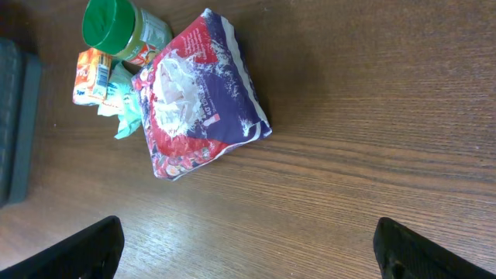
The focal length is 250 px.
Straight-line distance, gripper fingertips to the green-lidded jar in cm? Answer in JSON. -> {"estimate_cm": 27.1}
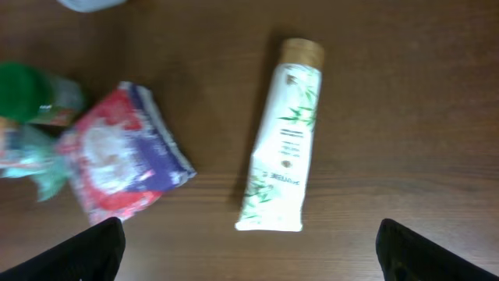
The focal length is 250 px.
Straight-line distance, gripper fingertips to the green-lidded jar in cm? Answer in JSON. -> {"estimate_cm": 31.6}
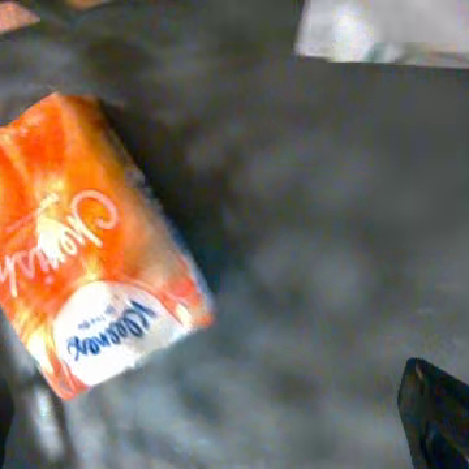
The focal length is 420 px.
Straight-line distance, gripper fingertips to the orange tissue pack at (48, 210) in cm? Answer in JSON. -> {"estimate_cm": 5.9}
